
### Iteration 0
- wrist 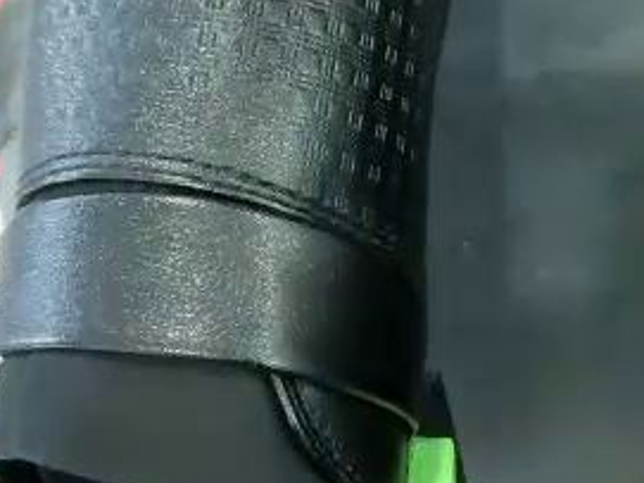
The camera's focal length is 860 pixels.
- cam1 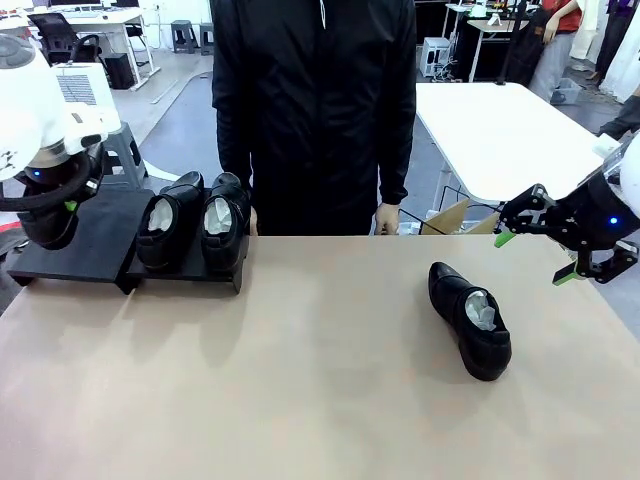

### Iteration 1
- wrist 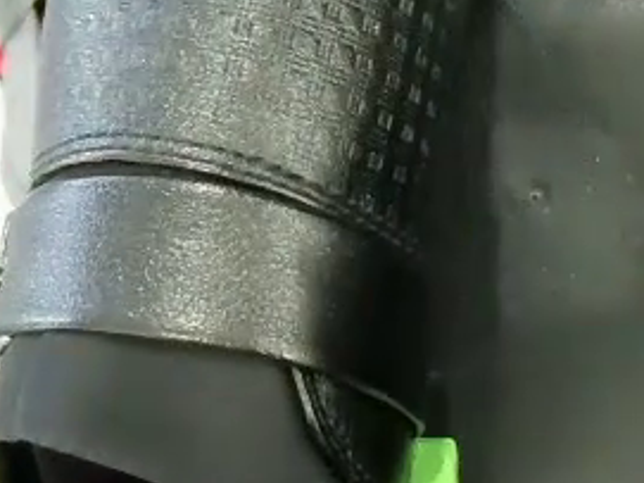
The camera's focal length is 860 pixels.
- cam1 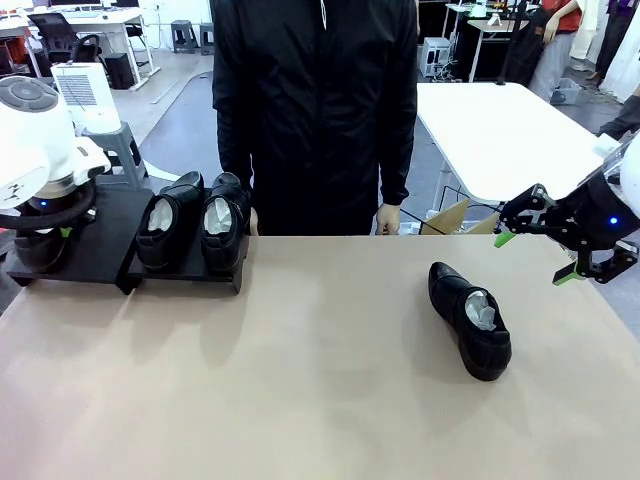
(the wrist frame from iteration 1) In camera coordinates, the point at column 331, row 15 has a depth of 0.119 m.
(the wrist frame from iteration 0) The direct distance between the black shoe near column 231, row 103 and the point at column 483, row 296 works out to 0.147 m.
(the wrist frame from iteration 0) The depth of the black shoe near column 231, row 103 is 0.111 m.
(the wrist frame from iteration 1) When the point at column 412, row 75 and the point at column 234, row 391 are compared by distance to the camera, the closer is the point at column 234, row 391.
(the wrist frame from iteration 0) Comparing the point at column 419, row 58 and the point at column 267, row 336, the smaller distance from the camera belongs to the point at column 267, row 336.
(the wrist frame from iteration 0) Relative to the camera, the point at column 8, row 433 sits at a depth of 0.105 m.
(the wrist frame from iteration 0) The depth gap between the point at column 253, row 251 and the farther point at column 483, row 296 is 0.134 m.
